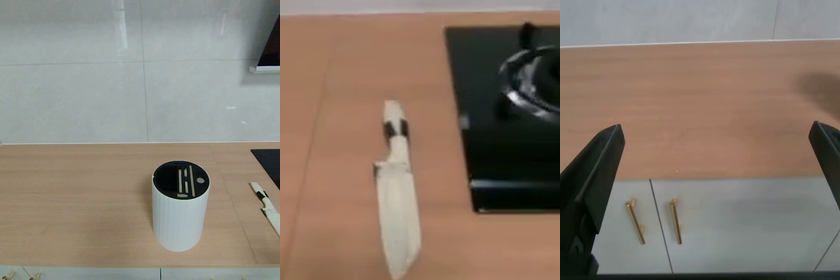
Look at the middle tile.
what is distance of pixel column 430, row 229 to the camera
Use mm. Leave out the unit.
510
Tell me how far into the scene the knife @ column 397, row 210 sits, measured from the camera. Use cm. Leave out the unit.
51.3
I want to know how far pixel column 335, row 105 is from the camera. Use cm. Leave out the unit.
66.5
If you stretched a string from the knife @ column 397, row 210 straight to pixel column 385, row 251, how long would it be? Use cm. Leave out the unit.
5.0
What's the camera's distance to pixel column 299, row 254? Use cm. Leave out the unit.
48.0
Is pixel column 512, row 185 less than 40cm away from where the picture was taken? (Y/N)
N.
